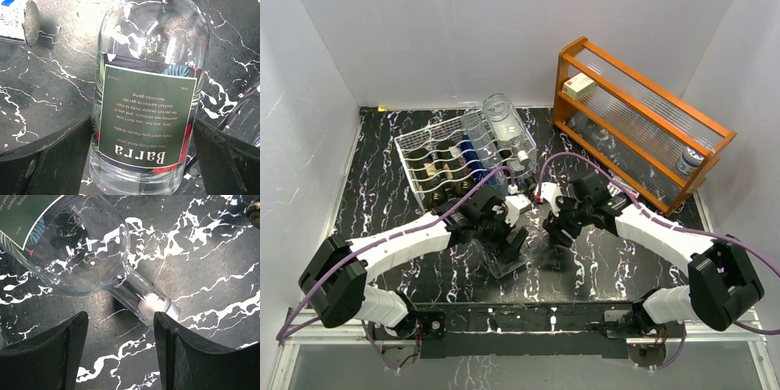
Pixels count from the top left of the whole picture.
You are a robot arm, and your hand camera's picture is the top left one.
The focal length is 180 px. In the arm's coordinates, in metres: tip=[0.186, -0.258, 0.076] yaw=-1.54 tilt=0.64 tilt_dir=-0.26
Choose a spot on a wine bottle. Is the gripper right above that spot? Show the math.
Wine bottle: pixel (146, 101)
Spot straight below the gripper: (141, 120)
Error right in the image ≈ -0.002 m
Error up in the image ≈ 0.024 m
Image right, in the arm's axes = (cos(yaw), sin(yaw)) = (cos(-1.54), sin(-1.54)) = (0.031, -1.000)
Image up, in the arm's axes = (-sin(yaw), cos(yaw)) = (1.000, 0.031)
Move = error right × image right + error up × image up = -0.002 × (0.031, -1.000) + 0.024 × (1.000, 0.031) = (0.024, 0.003) m
Goal = tip + move = (0.186, -0.258) + (0.024, 0.003) = (0.210, -0.255) m
Length of the move = √(0.024² + 0.003²) = 0.024 m
Lined up (within 0.02 m)? 0.024 ≥ 0.02, so no
